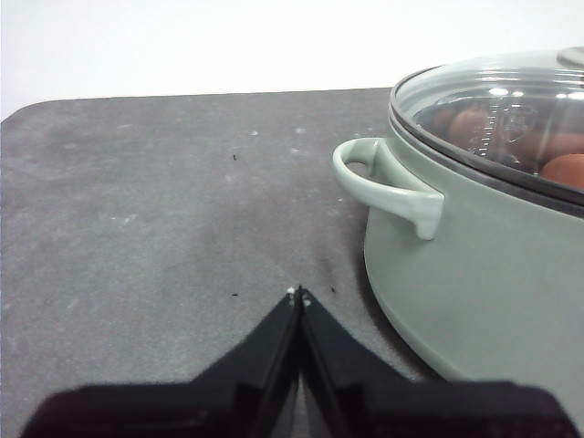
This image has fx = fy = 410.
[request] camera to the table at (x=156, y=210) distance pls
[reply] Maybe 40.2 cm.
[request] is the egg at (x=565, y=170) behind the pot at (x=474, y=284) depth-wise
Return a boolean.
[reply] true
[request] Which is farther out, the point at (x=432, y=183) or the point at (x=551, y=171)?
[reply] Looks like the point at (x=551, y=171).
